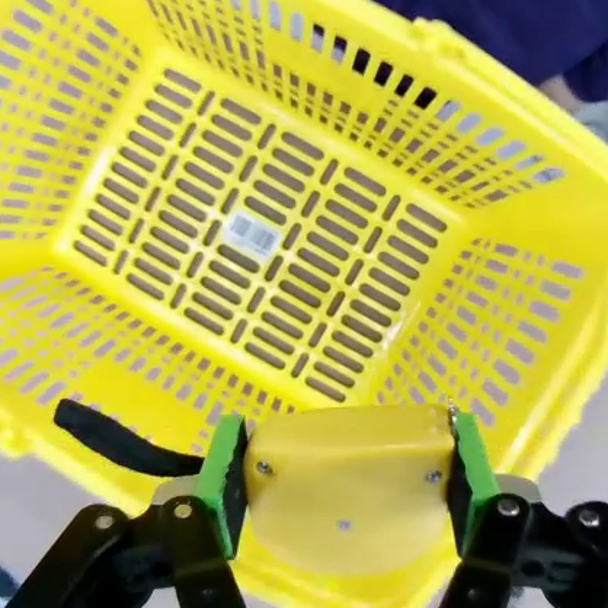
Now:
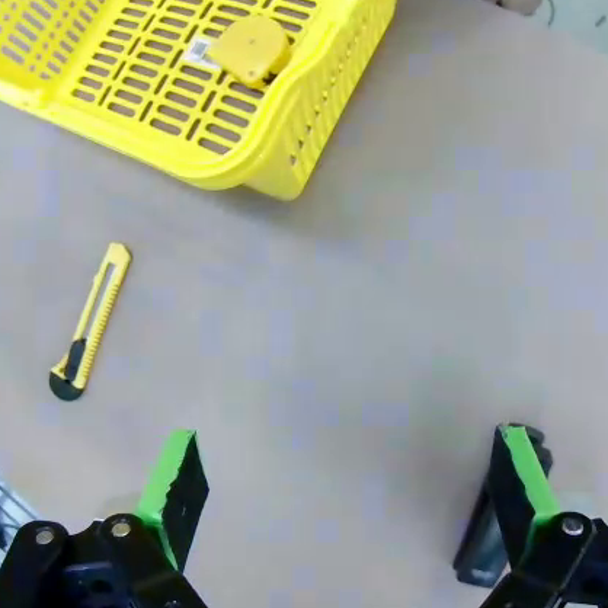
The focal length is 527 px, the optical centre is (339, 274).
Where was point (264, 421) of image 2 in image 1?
hidden
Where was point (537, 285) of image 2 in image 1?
[543, 490]
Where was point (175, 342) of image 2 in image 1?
hidden
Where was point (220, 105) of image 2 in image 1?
[269, 307]
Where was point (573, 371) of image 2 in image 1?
hidden
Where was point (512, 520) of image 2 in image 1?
on the gripper
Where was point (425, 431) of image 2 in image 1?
hidden
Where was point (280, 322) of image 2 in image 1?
hidden
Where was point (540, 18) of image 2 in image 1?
hidden
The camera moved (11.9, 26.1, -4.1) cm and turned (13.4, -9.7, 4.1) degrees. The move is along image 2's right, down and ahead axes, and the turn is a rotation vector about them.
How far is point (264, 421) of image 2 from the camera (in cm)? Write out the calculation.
Match in image 1: hidden, so can't triangulate
Estimated depth: about 39.0 cm
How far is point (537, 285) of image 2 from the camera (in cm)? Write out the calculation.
Match in image 1: (543, 490)
Lens distortion: too large to triangulate
Estimated depth: about 37.4 cm
